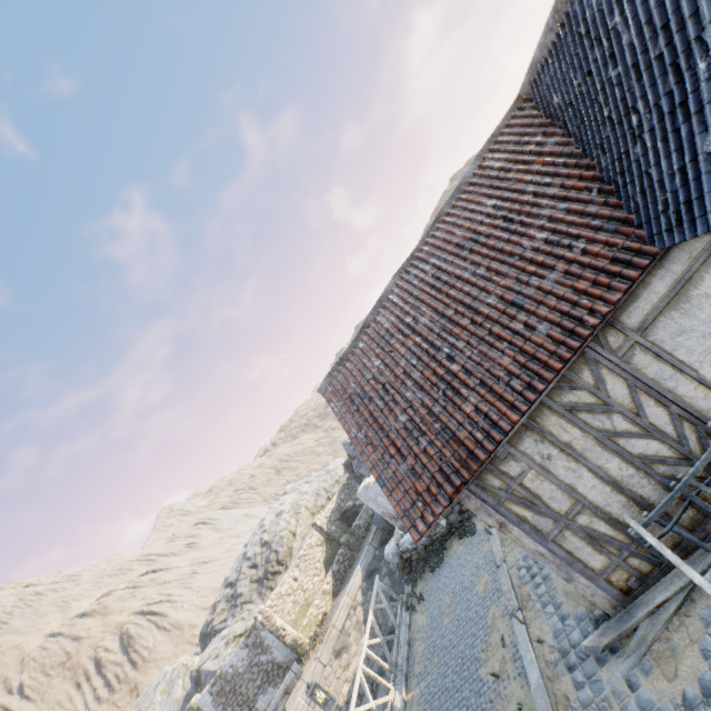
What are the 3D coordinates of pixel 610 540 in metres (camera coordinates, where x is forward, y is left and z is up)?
(5.15, -3.70, -2.68)

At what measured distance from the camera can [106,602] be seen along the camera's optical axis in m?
55.3

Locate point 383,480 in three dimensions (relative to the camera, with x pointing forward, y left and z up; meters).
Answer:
(6.50, -0.52, -2.29)

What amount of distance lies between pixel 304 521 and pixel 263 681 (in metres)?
11.2

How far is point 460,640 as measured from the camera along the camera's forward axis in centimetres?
812

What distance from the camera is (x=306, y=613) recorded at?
1966 centimetres

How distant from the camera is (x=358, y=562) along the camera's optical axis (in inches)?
804

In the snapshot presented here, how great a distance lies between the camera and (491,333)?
19.5 ft

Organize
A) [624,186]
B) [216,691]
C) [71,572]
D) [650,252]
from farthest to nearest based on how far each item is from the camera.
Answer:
[71,572]
[216,691]
[624,186]
[650,252]

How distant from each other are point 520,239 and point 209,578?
65478 millimetres

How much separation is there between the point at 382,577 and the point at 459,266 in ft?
61.5

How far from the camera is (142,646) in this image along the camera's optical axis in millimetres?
43844

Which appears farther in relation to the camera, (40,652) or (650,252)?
(40,652)

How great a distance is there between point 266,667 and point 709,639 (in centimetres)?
2108

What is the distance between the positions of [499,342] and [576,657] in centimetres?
497

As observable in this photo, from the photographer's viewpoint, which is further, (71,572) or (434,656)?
(71,572)

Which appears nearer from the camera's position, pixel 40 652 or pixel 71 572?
pixel 40 652

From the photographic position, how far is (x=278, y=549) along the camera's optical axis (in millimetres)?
27250

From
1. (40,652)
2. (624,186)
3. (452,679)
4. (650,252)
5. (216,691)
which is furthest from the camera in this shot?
(40,652)

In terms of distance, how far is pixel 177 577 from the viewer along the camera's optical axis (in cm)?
5731

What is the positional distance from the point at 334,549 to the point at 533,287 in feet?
73.0

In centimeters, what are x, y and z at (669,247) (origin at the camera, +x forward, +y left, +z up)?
(465, -410, 142)

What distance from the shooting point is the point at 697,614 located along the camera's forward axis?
443 centimetres
